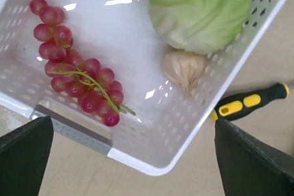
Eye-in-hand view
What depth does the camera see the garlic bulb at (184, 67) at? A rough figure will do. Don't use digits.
thirty centimetres
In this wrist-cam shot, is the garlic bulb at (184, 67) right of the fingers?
yes
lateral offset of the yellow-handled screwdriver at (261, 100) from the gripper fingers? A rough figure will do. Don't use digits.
right by fifteen centimetres
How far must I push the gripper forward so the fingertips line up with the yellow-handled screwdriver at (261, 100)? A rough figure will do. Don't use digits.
thirteen centimetres
